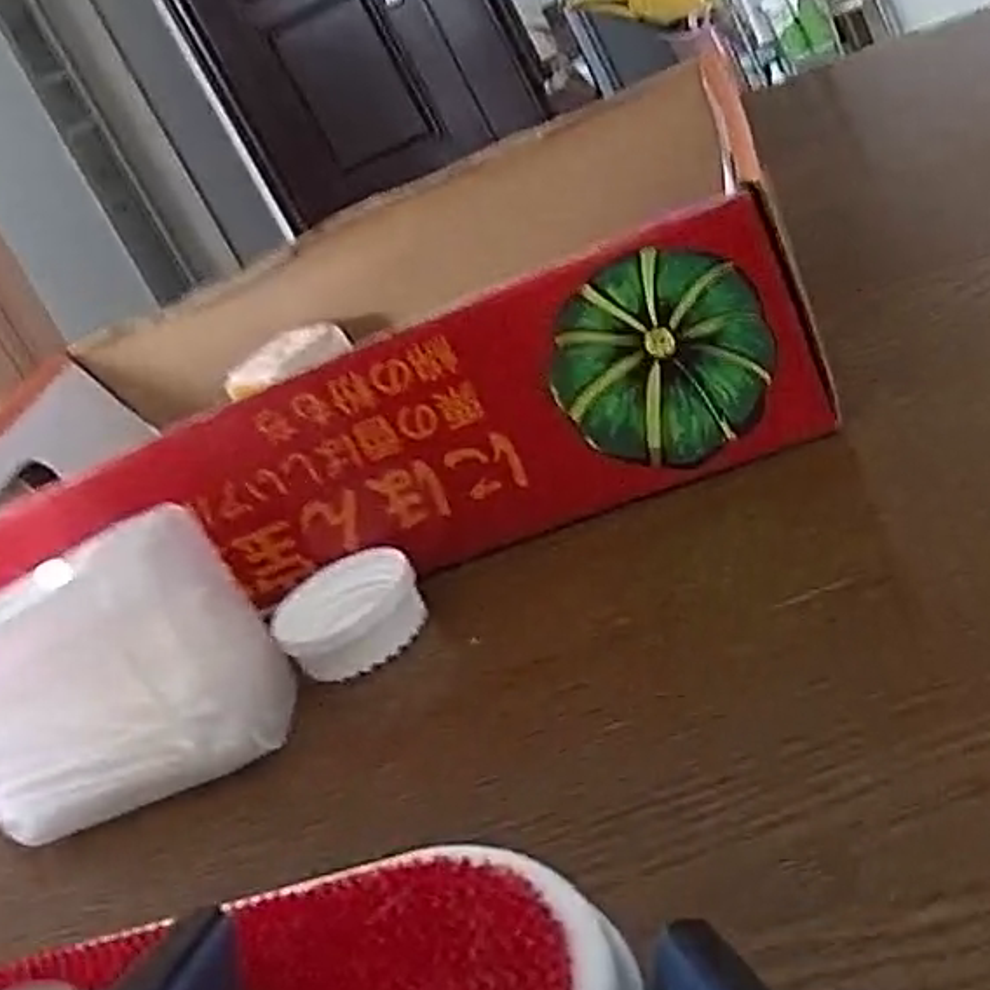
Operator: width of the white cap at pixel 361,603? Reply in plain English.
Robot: I'd say 1.5 inches.
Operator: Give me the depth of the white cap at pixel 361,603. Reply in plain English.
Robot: The camera is 13.0 inches from the white cap at pixel 361,603.
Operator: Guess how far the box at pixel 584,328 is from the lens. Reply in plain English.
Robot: Approximately 12.3 inches.
